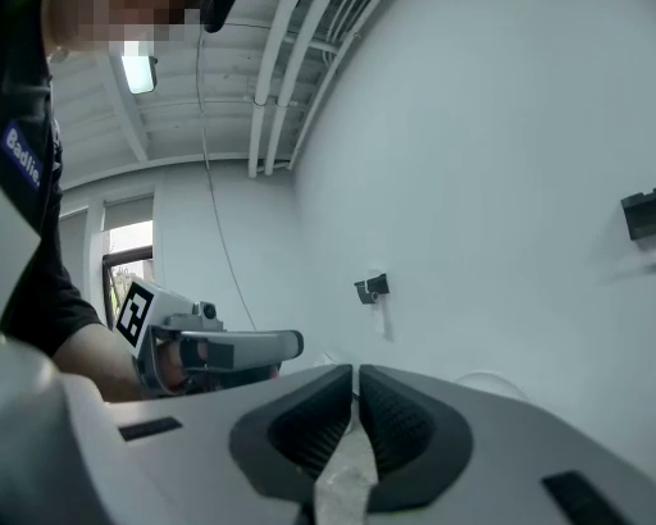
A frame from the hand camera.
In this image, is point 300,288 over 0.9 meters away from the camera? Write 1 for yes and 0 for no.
1

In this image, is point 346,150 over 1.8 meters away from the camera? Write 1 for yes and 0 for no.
0

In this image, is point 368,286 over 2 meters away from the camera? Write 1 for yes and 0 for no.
0

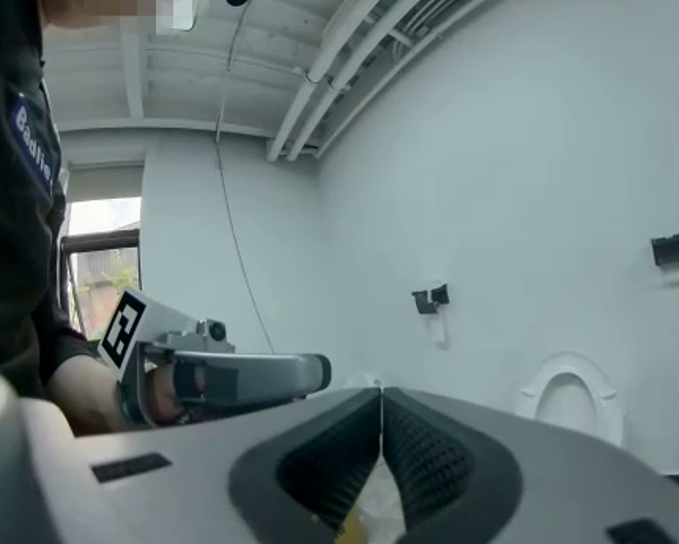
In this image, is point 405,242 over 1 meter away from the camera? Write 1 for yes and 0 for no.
1

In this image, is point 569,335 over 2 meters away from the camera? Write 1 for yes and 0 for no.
0

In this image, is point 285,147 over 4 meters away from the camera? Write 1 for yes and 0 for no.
0

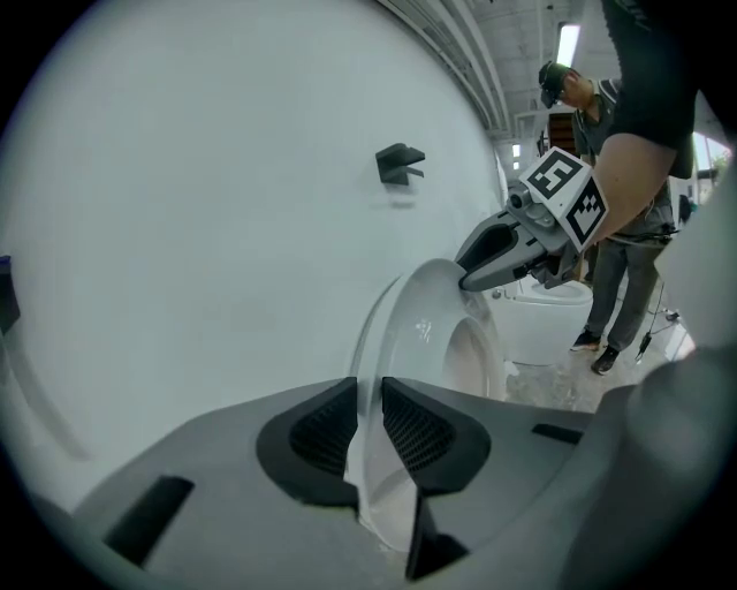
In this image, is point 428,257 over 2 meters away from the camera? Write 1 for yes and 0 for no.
0

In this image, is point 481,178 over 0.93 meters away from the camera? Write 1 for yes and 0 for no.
1

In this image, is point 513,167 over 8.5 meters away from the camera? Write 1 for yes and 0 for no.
0

